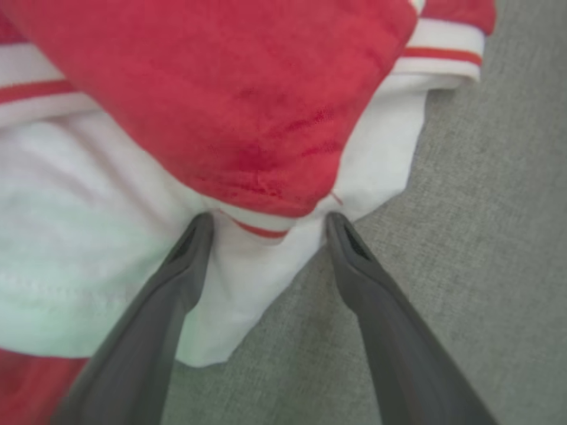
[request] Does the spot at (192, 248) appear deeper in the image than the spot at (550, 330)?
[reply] No
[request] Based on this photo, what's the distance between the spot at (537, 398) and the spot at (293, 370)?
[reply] As the crow flies, the spot at (537, 398) to the spot at (293, 370) is 10.3 centimetres.
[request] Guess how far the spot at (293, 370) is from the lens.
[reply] From where the picture was taken, the spot at (293, 370) is about 9.6 centimetres away.
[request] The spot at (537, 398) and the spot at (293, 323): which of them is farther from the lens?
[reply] Looking at the spot at (537, 398) and the spot at (293, 323), the one further back is the spot at (537, 398).
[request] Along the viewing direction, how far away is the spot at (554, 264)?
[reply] In camera coordinates, the spot at (554, 264) has a depth of 11.5 centimetres.
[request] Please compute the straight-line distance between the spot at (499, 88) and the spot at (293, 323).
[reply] Between the spot at (499, 88) and the spot at (293, 323), the distance is 11.0 centimetres.
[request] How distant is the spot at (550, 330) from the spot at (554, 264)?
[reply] The segment joining the spot at (554, 264) and the spot at (550, 330) has a length of 2.7 centimetres.
